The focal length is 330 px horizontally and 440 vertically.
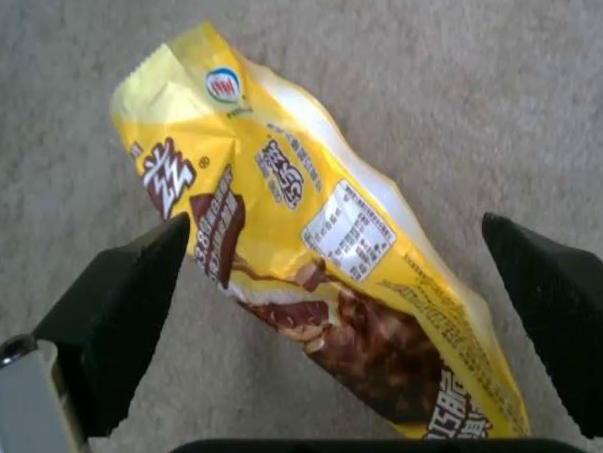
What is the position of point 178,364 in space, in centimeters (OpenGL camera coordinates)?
(-5.8, -4.9, -15.8)

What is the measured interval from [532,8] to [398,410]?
0.16 m

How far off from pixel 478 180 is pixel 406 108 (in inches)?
1.69

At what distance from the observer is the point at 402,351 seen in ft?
0.40

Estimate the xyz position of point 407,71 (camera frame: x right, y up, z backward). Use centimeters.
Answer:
(5.3, 5.8, -16.5)

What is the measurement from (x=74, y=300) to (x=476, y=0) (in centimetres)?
19.3

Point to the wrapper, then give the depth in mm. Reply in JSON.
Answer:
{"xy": [305, 247], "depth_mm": 129}

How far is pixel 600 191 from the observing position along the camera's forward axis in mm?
151

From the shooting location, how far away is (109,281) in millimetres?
82

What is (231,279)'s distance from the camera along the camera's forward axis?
12.9 cm

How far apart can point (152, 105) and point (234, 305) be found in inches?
2.94

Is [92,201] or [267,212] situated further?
[92,201]

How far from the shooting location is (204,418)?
155 mm

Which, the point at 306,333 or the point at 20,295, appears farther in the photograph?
the point at 20,295

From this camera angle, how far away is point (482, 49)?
0.16 m

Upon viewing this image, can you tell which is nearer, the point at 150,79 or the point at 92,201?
the point at 150,79

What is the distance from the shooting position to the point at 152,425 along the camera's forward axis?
156 mm

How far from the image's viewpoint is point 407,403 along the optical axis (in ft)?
0.41
